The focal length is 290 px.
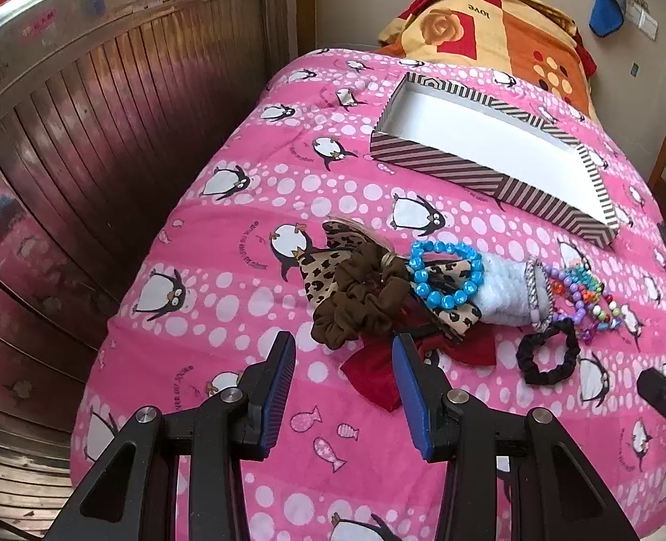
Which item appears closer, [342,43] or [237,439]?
[237,439]

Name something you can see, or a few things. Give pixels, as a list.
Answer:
- glossy blue bead bracelet (446, 273)

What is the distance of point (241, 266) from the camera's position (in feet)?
0.735

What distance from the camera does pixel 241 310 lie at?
0.668ft

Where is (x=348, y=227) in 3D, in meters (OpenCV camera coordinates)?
(0.011, -0.031, 0.212)

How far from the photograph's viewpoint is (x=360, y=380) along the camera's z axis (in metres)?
0.172

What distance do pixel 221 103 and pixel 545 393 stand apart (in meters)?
0.647

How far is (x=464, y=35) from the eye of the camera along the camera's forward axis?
0.433m

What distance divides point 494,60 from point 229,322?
2.211 ft

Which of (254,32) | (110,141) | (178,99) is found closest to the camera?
(110,141)

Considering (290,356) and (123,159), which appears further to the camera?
(123,159)

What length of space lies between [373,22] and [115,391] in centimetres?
93.7

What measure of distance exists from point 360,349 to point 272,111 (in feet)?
1.060

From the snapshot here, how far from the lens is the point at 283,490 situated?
0.139 m

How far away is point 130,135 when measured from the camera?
281 millimetres

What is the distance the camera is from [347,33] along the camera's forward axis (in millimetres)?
643

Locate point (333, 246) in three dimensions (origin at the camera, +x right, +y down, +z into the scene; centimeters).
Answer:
(0.0, -1.9, 22.5)

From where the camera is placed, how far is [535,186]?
29.6cm
